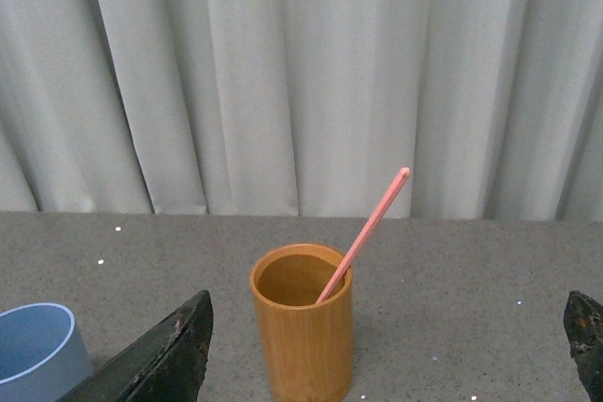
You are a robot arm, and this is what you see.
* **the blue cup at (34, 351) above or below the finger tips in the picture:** Below.
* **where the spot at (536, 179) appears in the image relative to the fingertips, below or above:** Above.
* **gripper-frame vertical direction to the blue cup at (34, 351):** Down.
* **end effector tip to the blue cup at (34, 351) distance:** 38.8 cm.
